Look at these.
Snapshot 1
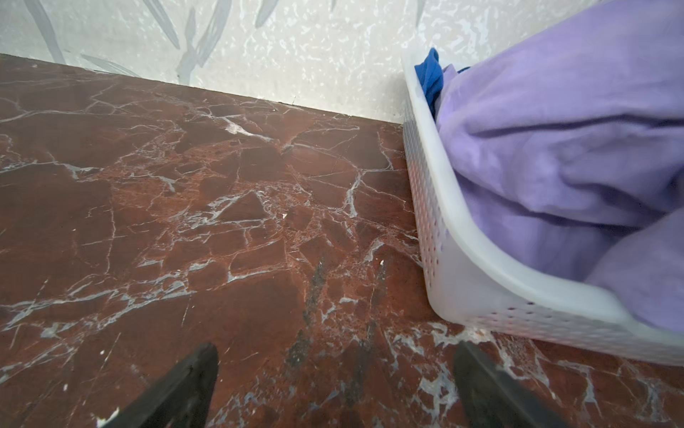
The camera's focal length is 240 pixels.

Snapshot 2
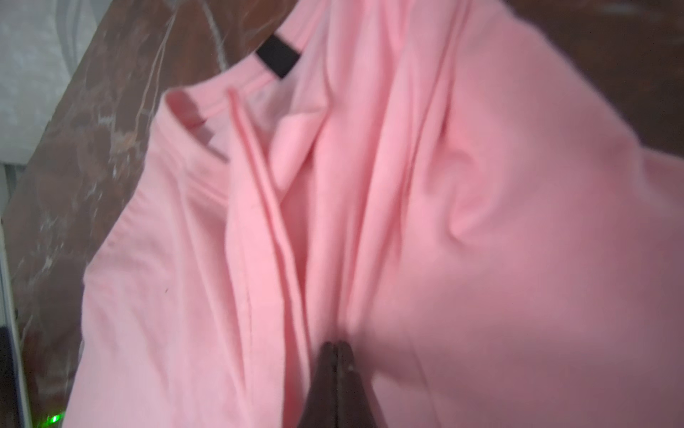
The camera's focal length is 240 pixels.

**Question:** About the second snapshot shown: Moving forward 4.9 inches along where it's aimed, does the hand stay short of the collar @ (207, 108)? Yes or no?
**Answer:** No.

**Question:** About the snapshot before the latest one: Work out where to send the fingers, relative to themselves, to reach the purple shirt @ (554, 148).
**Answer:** 4.2 inches right, 2.5 inches up, 2.0 inches forward.

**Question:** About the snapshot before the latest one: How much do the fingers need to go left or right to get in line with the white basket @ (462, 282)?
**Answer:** 3.0 inches right.

